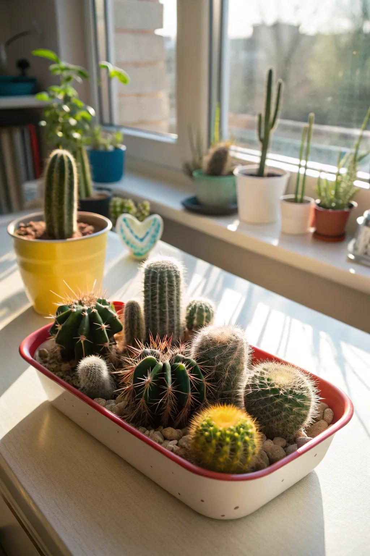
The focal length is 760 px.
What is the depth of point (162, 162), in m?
1.702
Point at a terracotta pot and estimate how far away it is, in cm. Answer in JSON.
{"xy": [331, 222], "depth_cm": 128.7}
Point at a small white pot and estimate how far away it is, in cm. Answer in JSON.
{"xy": [259, 193], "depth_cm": 135.1}
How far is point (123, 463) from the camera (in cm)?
88.0
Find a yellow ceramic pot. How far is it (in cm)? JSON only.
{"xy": [60, 262], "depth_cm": 109.2}
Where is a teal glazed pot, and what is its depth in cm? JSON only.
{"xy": [214, 189], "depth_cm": 142.9}
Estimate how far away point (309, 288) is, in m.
1.338
